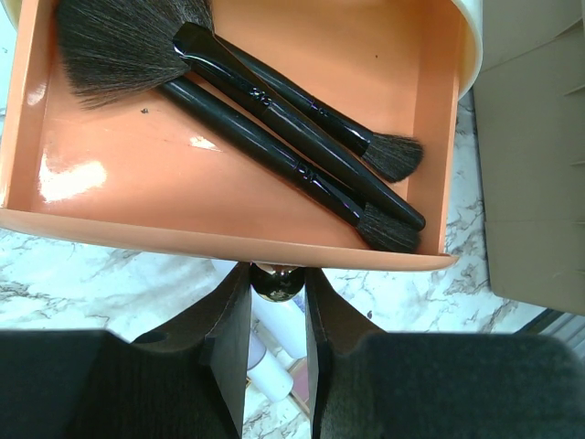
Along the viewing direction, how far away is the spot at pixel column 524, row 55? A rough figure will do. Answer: Approx. 416 millimeters
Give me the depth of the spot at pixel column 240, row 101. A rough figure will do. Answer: Approx. 152 millimeters
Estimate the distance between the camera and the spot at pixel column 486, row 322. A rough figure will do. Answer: Approx. 505 millimeters
